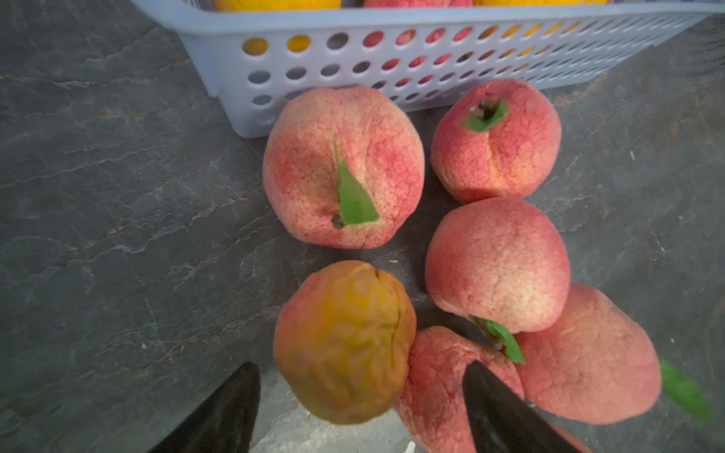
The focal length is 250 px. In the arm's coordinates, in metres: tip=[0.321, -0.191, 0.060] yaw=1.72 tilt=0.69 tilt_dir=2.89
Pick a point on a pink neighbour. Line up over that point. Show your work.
Pink neighbour: pixel (435, 392)
Going straight down, the gripper lands at: (360, 372)
Offset right in the image ≈ 0.037 m
Offset up in the image ≈ -0.016 m
Image right, in the arm's axes = (cos(yaw), sin(yaw)) = (cos(1.72), sin(1.72)) = (-0.149, 0.989)
Image up, in the arm's axes = (-sin(yaw), cos(yaw)) = (-0.989, -0.149)
Move = offset right × image right + offset up × image up = 0.037 × (-0.149, 0.989) + (-0.016) × (-0.989, -0.149) = (0.010, 0.039) m
New position = tip + move = (0.321, -0.191) + (0.010, 0.039) = (0.331, -0.152) m
Length of the move = √(0.010² + 0.039²) = 0.040 m
Lined up before the move (within 0.02 m)? 0.040 ≥ 0.02, so no
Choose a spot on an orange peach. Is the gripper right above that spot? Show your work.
Orange peach: pixel (345, 341)
Going straight down, the gripper lands at: (360, 372)
Offset right in the image ≈ -0.008 m
Offset up in the image ≈ 0.012 m
Image right, in the arm's axes = (cos(yaw), sin(yaw)) = (cos(1.72), sin(1.72)) = (-0.149, 0.989)
Image up, in the arm's axes = (-sin(yaw), cos(yaw)) = (-0.989, -0.149)
Move = offset right × image right + offset up × image up = -0.008 × (-0.149, 0.989) + 0.012 × (-0.989, -0.149) = (-0.011, -0.010) m
New position = tip + move = (0.321, -0.191) + (-0.011, -0.010) = (0.310, -0.201) m
Length of the move = √((-0.011)² + (-0.010)²) = 0.015 m
Lined up (within 0.02 m)? 0.015 < 0.02, so yes
